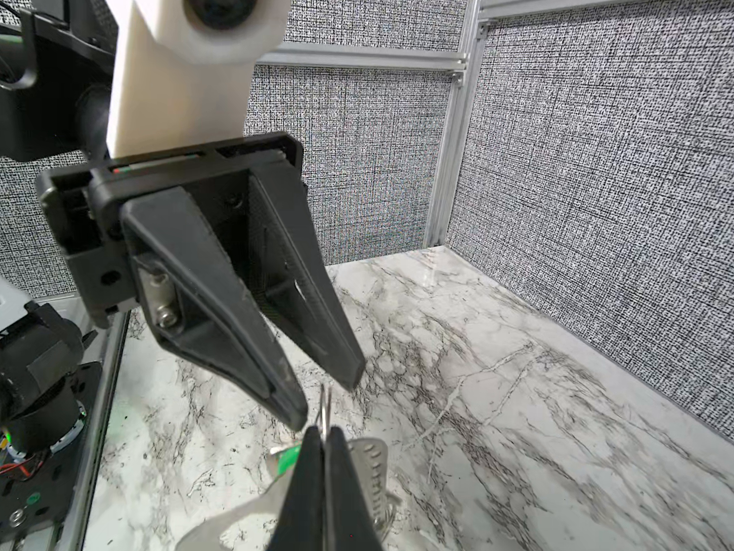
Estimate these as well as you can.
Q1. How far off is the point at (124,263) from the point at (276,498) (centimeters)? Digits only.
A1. 17.9

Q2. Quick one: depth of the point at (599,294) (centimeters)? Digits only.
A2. 61.6

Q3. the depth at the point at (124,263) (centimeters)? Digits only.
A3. 11.2

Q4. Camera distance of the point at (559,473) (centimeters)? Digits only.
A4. 40.8

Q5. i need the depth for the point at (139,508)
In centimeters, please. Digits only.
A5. 31.3

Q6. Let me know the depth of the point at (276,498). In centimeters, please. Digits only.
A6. 22.0

